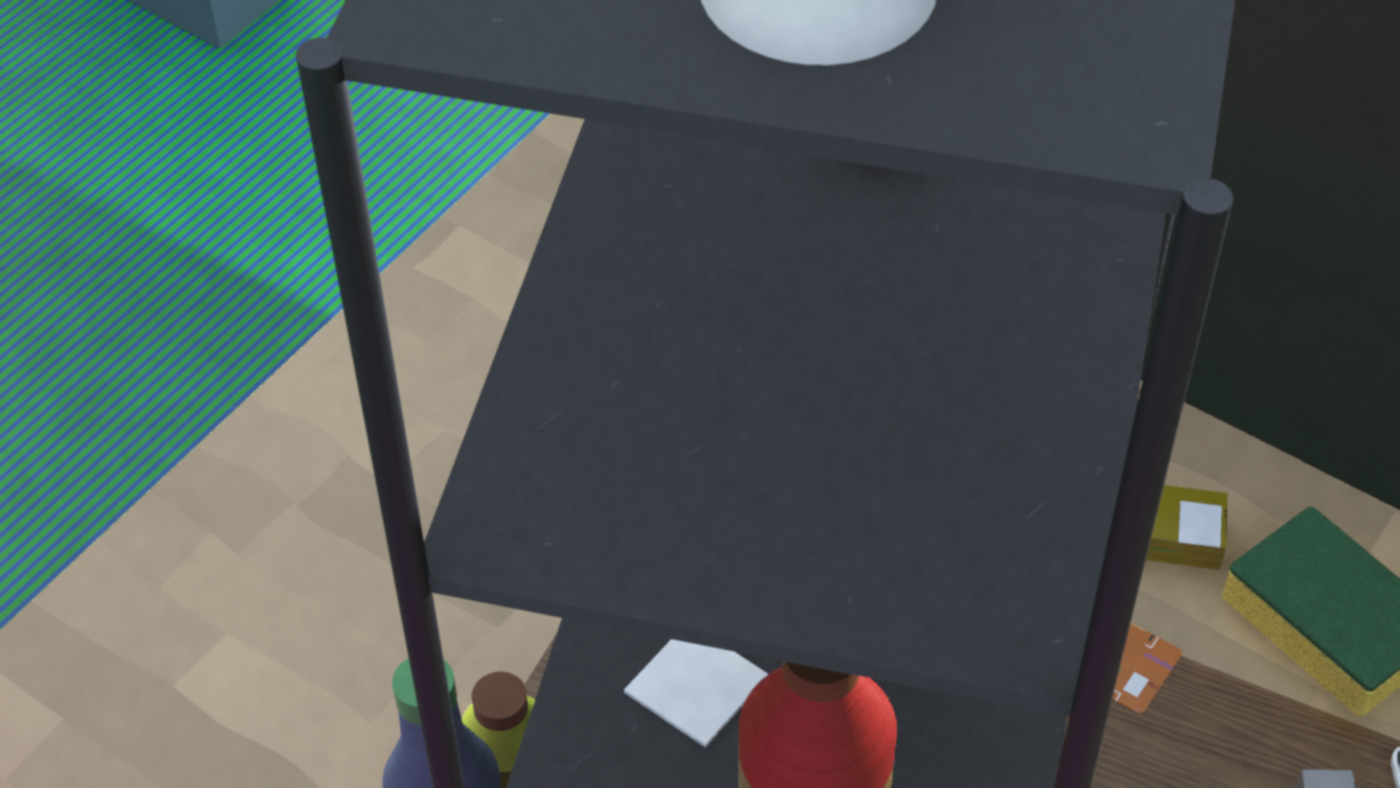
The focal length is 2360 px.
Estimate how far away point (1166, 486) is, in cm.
147.0
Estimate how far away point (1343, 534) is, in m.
1.43
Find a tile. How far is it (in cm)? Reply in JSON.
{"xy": [695, 687], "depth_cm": 110.1}
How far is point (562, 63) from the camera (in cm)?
64.5
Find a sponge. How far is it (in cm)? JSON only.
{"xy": [1324, 607], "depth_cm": 140.0}
